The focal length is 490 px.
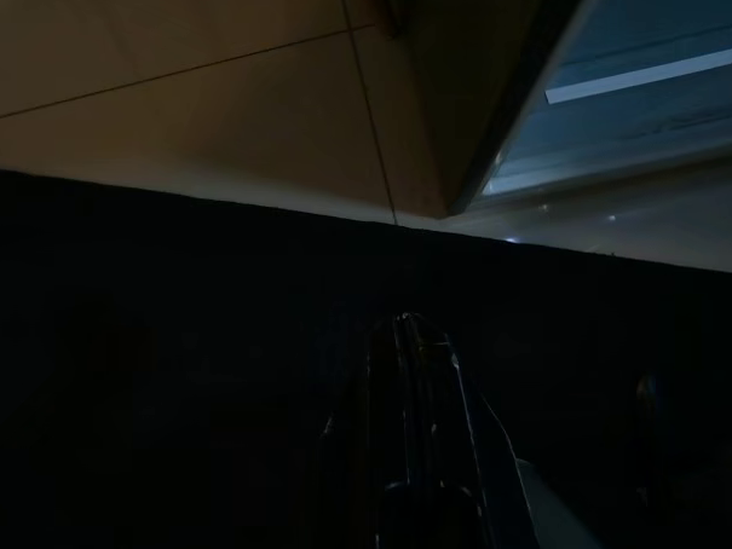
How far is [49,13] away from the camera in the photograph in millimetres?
756

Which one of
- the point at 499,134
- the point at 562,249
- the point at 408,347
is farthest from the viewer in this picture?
the point at 562,249

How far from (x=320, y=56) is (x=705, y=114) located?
498 mm

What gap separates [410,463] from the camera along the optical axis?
0.066 m

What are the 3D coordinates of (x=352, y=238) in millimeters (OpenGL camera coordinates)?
(-18, 48, -657)

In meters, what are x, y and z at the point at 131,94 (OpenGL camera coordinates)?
(-0.357, 0.273, -0.732)

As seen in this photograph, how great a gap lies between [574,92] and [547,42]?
129 mm

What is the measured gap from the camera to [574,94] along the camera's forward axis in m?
0.373

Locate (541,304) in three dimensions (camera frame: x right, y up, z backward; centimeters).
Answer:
(22.5, -3.8, -62.3)

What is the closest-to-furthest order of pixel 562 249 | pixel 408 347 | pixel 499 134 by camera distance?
pixel 408 347 < pixel 499 134 < pixel 562 249

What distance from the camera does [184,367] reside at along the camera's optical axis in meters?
0.643

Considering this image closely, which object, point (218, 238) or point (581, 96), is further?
point (218, 238)

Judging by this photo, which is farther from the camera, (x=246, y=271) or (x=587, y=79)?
(x=246, y=271)

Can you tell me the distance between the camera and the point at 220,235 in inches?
26.50

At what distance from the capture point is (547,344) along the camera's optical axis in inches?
24.17

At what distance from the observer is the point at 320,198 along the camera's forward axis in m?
0.672

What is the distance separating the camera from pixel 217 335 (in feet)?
2.123

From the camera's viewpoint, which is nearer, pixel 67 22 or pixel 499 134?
pixel 499 134

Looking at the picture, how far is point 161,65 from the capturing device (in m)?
0.736

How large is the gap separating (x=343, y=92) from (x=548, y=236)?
351 millimetres

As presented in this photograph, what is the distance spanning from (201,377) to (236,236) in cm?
19.6

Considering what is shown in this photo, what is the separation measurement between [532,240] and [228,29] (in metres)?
0.549

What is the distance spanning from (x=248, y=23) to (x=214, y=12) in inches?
2.31
